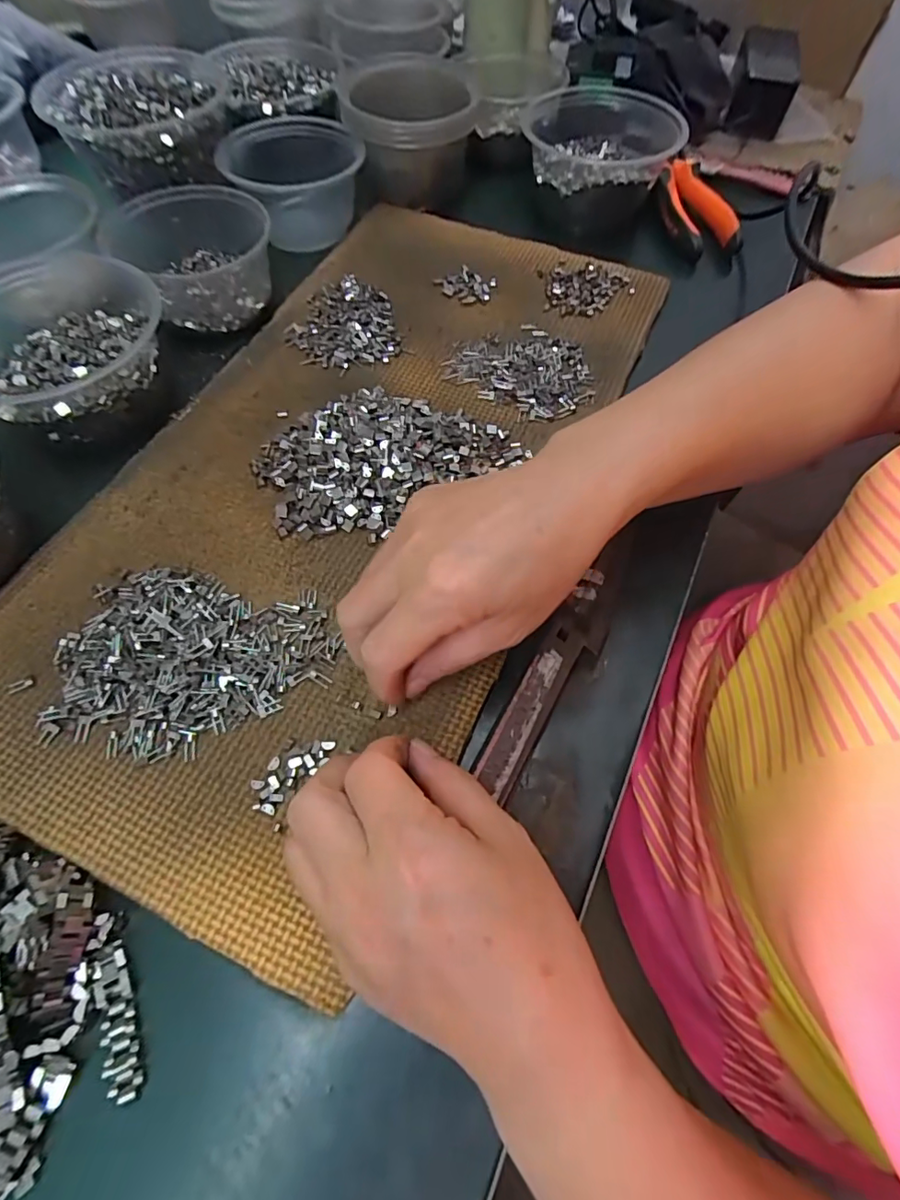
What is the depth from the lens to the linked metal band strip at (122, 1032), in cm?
20.6
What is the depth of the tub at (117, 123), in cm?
43.4
